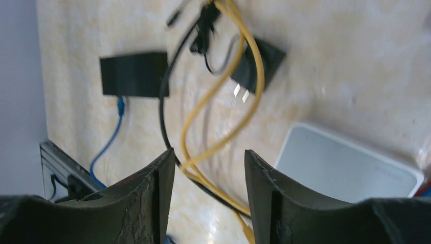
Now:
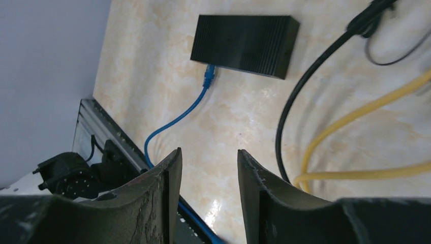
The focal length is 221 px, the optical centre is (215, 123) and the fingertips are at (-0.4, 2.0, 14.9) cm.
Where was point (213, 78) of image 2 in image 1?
[124, 106]
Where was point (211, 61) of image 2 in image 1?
[116, 93]
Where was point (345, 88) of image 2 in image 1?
[204, 96]
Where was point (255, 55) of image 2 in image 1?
[142, 83]
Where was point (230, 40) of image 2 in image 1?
[124, 75]
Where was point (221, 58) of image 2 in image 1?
[122, 90]
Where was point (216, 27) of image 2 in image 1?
[113, 65]
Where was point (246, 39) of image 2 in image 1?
[133, 73]
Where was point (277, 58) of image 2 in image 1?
[153, 82]
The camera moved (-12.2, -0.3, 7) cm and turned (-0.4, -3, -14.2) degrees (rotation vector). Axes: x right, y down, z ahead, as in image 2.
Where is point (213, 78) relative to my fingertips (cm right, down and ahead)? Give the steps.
Match in image 1: (124, 106)
Lens distortion: small
Without the rotation = (124, 106) rotated by (0.4, 3, 14.2) degrees = (144, 85)
Parallax in x = 144 - 213 = -69 px
Pixels from centre = 144 - 215 = -71 px
Depth = (focal length · move right - pixels from centre · move ahead) / parallax = (221 · (-12.2) - (-71) · 7) / (-69) = (-2696.2 - (-497)) / (-69) = -2199.2 / (-69) = 31.9 cm
Right of the camera = (x - centre x) · depth / focal length = (213 - 215) · 31.9 / 221 = -0.3 cm
Down from the camera = (y - centre y) · depth / focal length = (78 - 123) · 31.9 / 221 = -6.5 cm
Offset = (right, down, depth) - fingertips = (-0.3, -6.5, 31.9) - (-0.4, 2.0, 14.9) = (0.1, -8.5, 17.0) cm
Between the fingers? no
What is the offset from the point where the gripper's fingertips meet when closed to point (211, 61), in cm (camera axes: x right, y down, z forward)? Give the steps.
Match in image 1: (116, 93)
Lens distortion: small
Without the rotation = (116, 93) rotated by (0.4, 3, 14.2) degrees = (140, 71)
Parallax in x = 140 - 211 = -71 px
Pixels from centre = 140 - 215 = -75 px
Depth = (focal length · move right - pixels from centre · move ahead) / parallax = (221 · (-12.2) - (-75) · 7) / (-71) = (-2696.2 - (-525)) / (-71) = -2171.2 / (-71) = 30.6 cm
Right of the camera = (x - centre x) · depth / focal length = (211 - 215) · 30.6 / 221 = -0.6 cm
Down from the camera = (y - centre y) · depth / focal length = (61 - 123) · 30.6 / 221 = -8.6 cm
Offset = (right, down, depth) - fingertips = (-0.6, -8.6, 30.6) - (-0.4, 2.0, 14.9) = (-0.2, -10.6, 15.7) cm
Between the fingers? no
